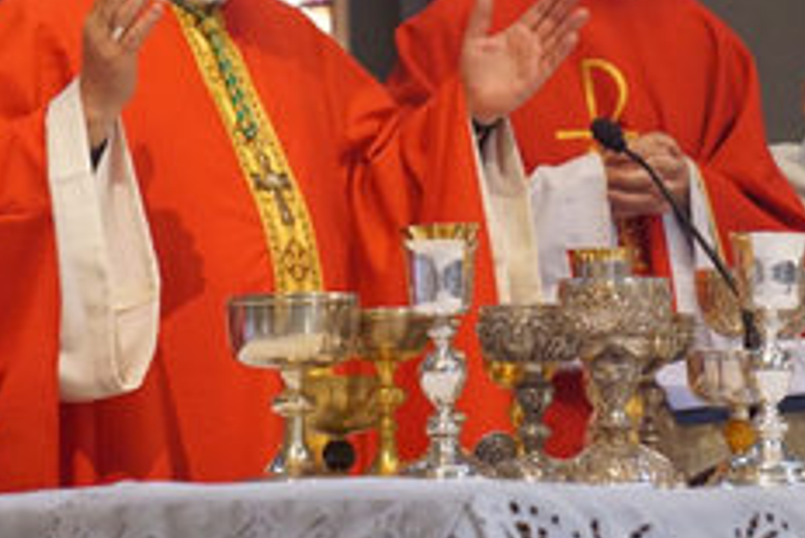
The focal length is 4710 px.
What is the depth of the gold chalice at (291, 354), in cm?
435.5
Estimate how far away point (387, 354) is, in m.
4.532
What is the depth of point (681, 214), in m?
4.655
